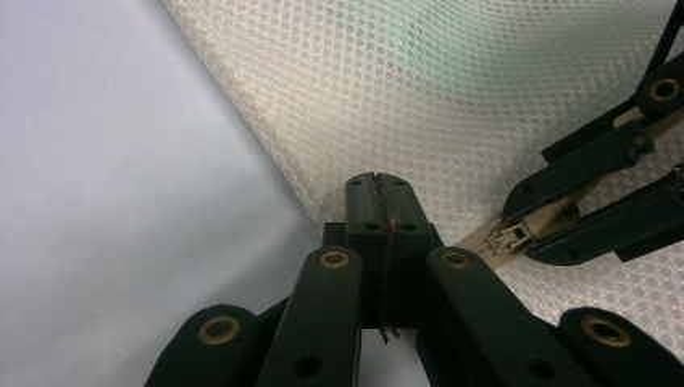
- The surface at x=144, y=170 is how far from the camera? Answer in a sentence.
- Measured from the camera, the surface at x=144, y=170 is 11.3 centimeters away.
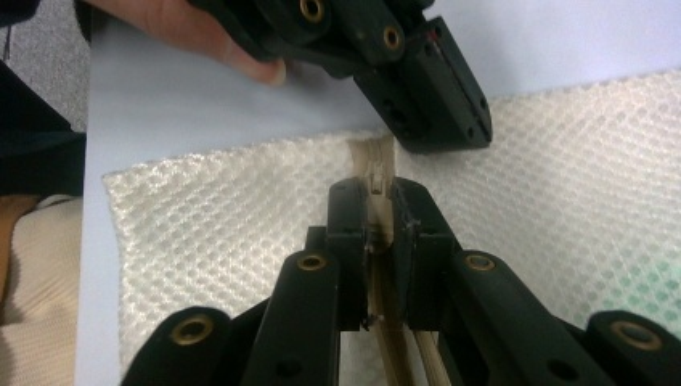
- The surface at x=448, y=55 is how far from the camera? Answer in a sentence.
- Measured from the camera, the surface at x=448, y=55 is 9.3 centimeters away.
